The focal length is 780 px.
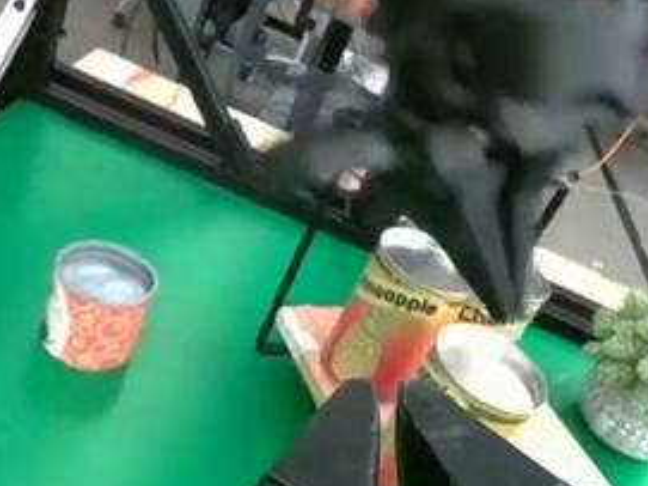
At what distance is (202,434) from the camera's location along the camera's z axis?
491 mm

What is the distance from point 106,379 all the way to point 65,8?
37.4cm

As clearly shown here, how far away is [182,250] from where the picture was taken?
646mm

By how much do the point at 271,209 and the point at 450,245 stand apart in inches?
17.20

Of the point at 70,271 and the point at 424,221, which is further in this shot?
the point at 70,271

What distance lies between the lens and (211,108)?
0.736 m

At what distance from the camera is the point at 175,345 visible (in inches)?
21.55

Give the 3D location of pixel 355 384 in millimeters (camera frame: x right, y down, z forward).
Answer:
(4, 19, 102)

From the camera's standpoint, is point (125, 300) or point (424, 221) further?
point (125, 300)

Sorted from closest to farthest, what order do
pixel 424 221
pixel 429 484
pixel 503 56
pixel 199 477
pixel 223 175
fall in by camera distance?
pixel 429 484, pixel 503 56, pixel 424 221, pixel 199 477, pixel 223 175

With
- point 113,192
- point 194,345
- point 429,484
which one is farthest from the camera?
point 113,192

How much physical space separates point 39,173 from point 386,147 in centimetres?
43.2

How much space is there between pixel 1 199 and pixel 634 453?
1.807 feet

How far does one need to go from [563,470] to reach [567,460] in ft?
0.047

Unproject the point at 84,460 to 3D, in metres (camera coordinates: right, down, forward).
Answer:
(-0.137, 0.124, 0.440)

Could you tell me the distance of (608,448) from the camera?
0.652 meters

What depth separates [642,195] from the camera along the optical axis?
4.164 metres

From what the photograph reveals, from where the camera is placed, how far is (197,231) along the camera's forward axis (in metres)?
0.678

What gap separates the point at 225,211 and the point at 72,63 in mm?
251

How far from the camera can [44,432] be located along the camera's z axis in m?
0.444

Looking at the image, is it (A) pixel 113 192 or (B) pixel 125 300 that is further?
(A) pixel 113 192

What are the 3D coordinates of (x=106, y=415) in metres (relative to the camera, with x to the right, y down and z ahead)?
(-0.133, 0.105, 0.472)

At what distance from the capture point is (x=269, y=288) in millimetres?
653
